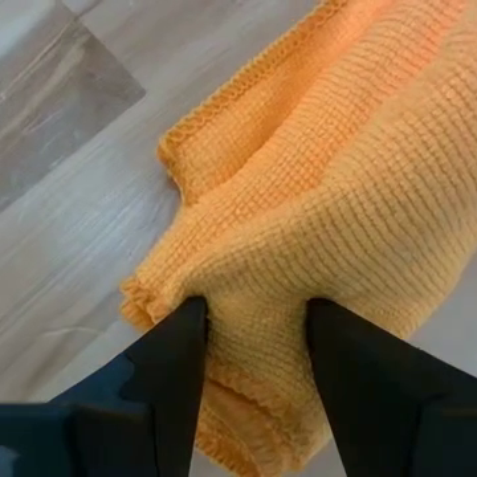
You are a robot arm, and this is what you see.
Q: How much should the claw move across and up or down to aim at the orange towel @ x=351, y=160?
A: 0.8 inches right / 1.6 inches up
